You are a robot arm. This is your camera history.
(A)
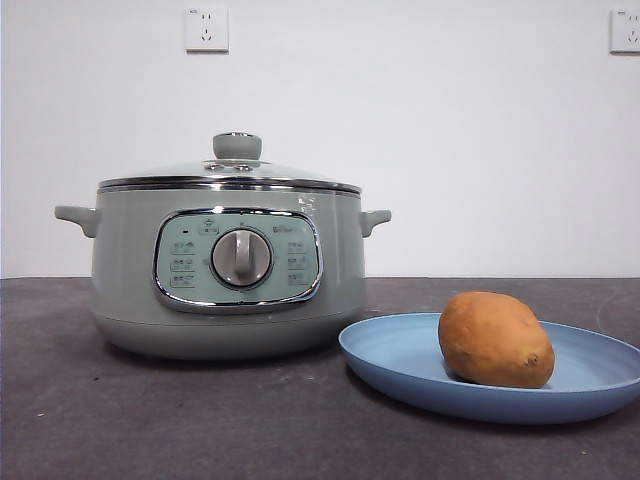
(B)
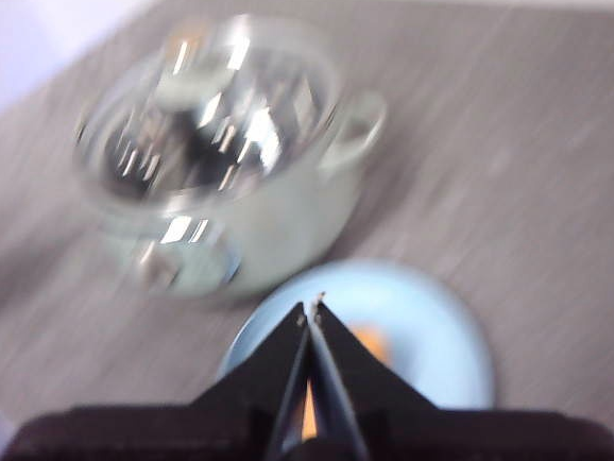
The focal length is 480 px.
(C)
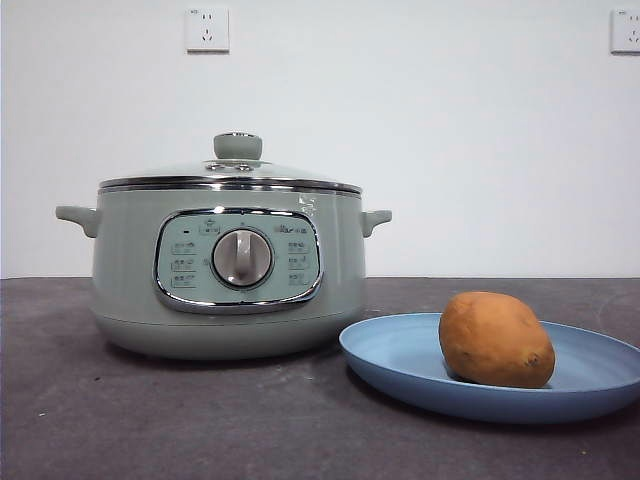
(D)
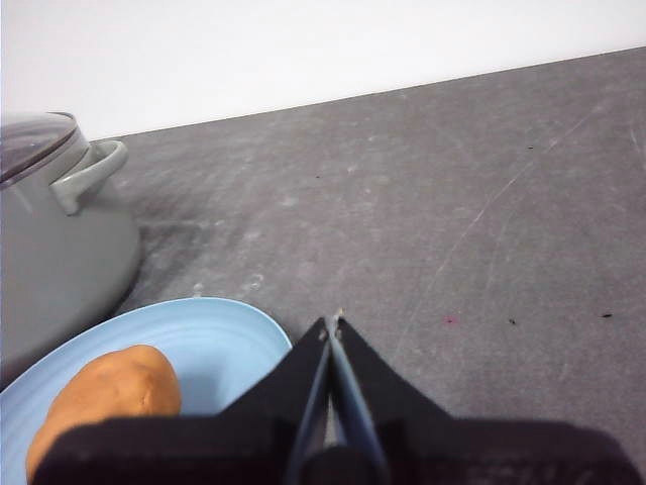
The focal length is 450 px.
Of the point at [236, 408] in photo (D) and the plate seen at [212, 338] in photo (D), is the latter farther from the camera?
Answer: Yes.
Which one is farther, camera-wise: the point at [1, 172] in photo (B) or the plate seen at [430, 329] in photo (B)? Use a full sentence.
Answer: Of the point at [1, 172] in photo (B) and the plate seen at [430, 329] in photo (B), the more remote from the camera is the point at [1, 172] in photo (B).
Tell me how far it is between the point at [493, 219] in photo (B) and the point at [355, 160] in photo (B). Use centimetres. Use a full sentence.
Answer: The point at [493, 219] in photo (B) and the point at [355, 160] in photo (B) are 16.4 cm apart.
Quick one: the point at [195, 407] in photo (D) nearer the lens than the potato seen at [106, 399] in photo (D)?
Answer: No.
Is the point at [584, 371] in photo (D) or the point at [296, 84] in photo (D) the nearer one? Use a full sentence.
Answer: Comparing how far the point at [584, 371] in photo (D) and the point at [296, 84] in photo (D) are from the camera, the nearer is the point at [584, 371] in photo (D).
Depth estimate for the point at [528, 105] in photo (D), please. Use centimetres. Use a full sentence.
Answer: From the lens, the point at [528, 105] in photo (D) is about 54.6 cm away.
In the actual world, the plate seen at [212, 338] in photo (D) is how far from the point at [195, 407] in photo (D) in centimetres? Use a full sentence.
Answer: The actual distance between the plate seen at [212, 338] in photo (D) and the point at [195, 407] in photo (D) is close to 5.4 cm.
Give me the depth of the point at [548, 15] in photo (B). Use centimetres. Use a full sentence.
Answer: Relative to the camera, the point at [548, 15] in photo (B) sits at a depth of 65.8 cm.
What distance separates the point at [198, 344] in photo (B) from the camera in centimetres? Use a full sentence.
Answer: From the lens, the point at [198, 344] in photo (B) is about 43.2 cm away.
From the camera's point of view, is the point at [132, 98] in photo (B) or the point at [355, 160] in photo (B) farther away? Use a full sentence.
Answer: Looking at the point at [355, 160] in photo (B) and the point at [132, 98] in photo (B), the one further back is the point at [132, 98] in photo (B).
